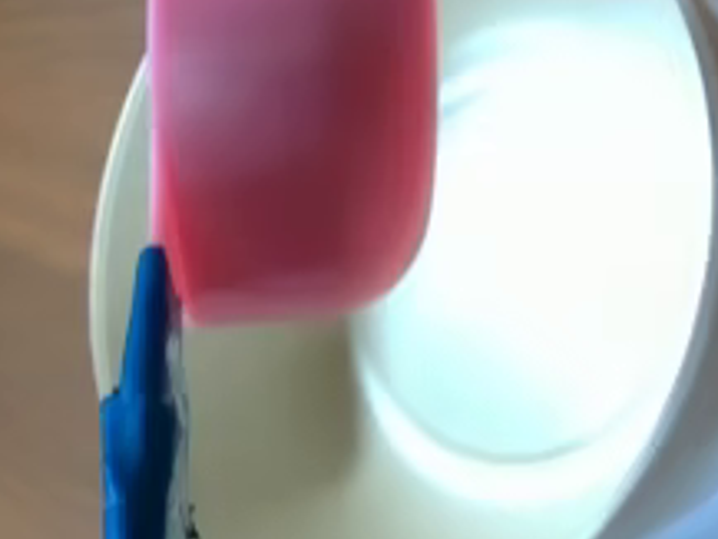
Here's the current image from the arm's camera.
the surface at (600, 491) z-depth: 23.3 cm.
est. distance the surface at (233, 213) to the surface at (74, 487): 36.4 cm.
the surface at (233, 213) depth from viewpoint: 12.4 cm.
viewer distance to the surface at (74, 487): 45.6 cm.
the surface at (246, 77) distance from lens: 12.0 cm.
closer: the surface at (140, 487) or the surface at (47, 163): The surface at (140, 487).
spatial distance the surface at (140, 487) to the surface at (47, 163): 45.0 cm.
